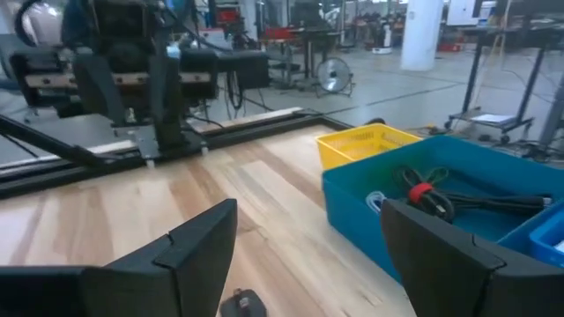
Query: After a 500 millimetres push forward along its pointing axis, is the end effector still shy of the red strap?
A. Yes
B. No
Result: B
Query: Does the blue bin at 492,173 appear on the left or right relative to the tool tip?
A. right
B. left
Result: A
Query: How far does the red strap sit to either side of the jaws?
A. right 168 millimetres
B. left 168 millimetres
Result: A
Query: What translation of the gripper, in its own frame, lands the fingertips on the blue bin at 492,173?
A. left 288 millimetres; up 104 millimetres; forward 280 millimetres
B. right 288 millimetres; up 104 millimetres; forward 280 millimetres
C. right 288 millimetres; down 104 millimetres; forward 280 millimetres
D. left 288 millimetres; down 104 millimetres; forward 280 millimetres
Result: C
